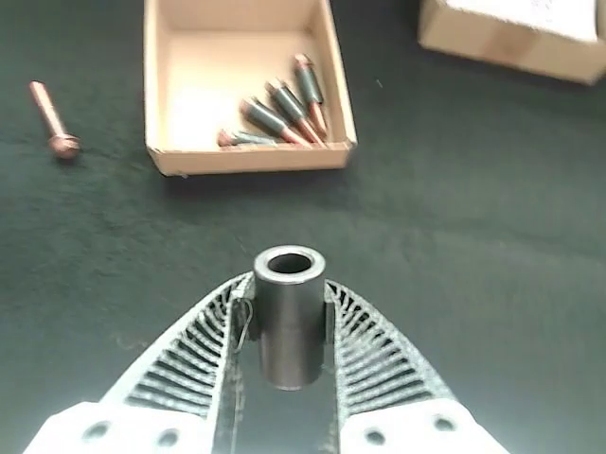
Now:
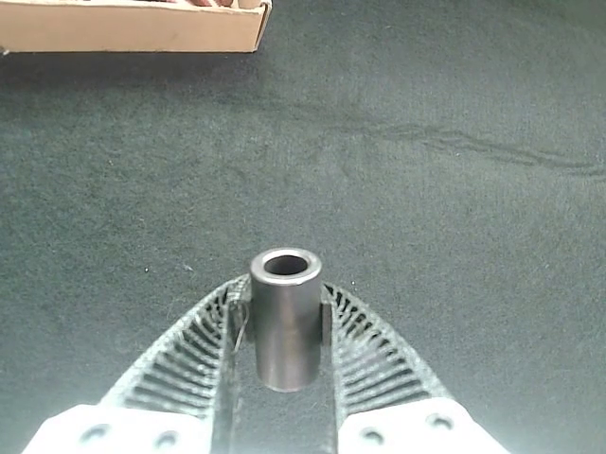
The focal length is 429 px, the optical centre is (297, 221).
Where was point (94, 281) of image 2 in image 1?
hidden
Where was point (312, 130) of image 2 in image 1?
[383, 225]
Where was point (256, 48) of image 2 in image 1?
[345, 166]
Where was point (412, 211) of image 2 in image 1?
[461, 291]
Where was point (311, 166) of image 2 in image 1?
[380, 253]
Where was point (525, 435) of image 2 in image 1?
out of view
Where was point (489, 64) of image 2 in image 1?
[537, 168]
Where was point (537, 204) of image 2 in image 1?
[576, 290]
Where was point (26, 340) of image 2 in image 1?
hidden
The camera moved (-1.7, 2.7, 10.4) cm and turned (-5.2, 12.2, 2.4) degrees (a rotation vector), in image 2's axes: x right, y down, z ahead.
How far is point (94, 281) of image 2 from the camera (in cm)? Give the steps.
Match in image 1: hidden, so can't triangulate
Depth by eye ≈ 22.1 cm
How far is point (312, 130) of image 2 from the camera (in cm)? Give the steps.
Match in image 1: (383, 225)
Lens distortion: small
Corrected for the turn = (383, 225) rotated by (5.2, -12.2, -2.4) degrees = (290, 185)
Disparity in y = 185 - 130 = 55 px
Pixels from centre = 185 - 221 = -36 px
Depth = (focal length * move down - pixels from centre * move ahead) / disparity = (429 * 2.7 - (-36) * 10.4) / 55 = (1158.3 - (-374.4)) / 55 = 1532.7 / 55 = 27.9 cm
